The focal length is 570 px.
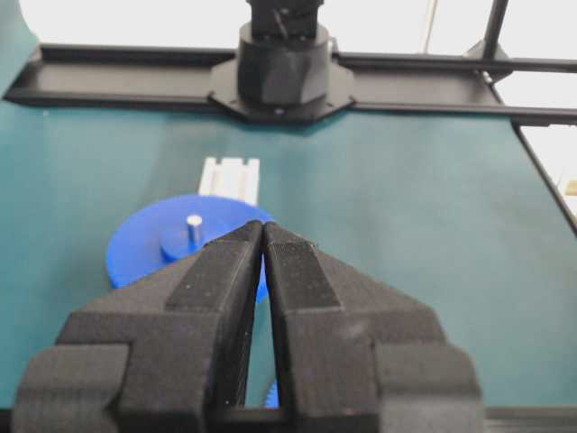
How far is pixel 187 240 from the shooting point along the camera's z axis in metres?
0.471

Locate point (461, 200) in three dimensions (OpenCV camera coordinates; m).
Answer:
(0.206, -0.013, 0.646)

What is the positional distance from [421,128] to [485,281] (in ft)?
1.030

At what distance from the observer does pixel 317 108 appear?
79.7cm

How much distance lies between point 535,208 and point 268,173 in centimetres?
30.4

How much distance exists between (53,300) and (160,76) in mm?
508

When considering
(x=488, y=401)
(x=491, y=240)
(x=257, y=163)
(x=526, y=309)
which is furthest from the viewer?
(x=257, y=163)

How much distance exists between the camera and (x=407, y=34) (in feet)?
4.274

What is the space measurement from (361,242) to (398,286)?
0.070m

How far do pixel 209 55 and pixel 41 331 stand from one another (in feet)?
2.021

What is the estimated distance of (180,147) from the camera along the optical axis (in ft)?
2.413

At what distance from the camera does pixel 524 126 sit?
0.825 metres

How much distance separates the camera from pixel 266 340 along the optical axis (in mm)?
467

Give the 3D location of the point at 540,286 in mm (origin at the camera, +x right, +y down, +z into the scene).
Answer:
(244, 68, 531)

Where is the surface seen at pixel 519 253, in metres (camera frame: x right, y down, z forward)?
(0.241, 0.041, 0.570)

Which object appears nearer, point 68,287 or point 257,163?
point 68,287

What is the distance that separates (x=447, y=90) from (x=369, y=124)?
0.181 m

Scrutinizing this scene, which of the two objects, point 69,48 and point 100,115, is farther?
point 69,48

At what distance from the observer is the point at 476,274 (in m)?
0.545

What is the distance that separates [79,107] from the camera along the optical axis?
2.723 feet

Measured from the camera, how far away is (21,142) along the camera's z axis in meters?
0.740

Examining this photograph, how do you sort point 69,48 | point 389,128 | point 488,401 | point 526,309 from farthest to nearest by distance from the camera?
point 69,48 → point 389,128 → point 526,309 → point 488,401

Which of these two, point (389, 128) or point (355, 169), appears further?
point (389, 128)
